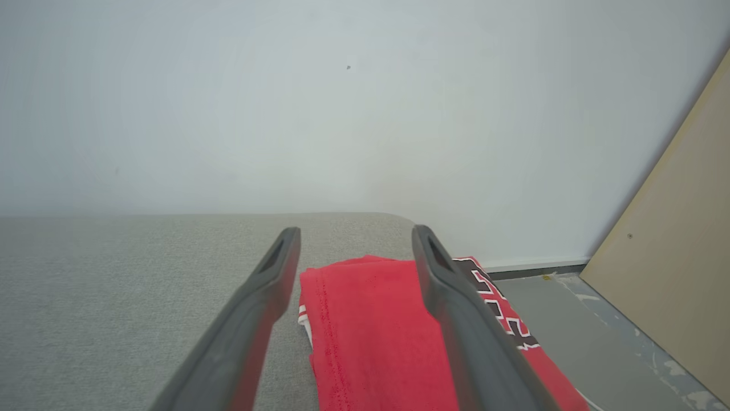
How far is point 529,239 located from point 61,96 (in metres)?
1.011

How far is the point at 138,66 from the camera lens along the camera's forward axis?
0.385 meters

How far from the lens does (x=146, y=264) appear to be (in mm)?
274

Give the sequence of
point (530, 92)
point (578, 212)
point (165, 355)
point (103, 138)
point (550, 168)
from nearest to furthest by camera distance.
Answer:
point (165, 355) < point (103, 138) < point (530, 92) < point (550, 168) < point (578, 212)

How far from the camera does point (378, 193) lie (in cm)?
58.9

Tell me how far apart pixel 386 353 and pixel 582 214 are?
0.854 meters

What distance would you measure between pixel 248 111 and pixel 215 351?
47.4cm

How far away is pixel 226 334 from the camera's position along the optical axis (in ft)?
0.210

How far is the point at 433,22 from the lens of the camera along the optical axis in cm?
44.1

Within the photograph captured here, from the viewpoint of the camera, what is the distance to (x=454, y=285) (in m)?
0.084

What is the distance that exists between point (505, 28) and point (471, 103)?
12.7 centimetres

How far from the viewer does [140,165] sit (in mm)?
456

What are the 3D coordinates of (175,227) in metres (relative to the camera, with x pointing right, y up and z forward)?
(-0.233, 0.000, 0.339)

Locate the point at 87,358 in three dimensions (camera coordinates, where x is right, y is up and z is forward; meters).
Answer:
(-0.199, -0.094, 0.189)

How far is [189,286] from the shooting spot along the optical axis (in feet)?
0.850

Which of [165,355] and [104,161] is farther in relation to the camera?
[104,161]

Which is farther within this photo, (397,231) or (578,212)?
(578,212)

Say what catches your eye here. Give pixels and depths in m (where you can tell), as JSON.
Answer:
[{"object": "grey floor", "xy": [582, 325], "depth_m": 0.763}, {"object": "garment", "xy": [370, 331], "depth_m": 0.193}, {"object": "pale wall", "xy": [342, 103], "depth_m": 0.479}, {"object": "tan board", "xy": [684, 240]}]
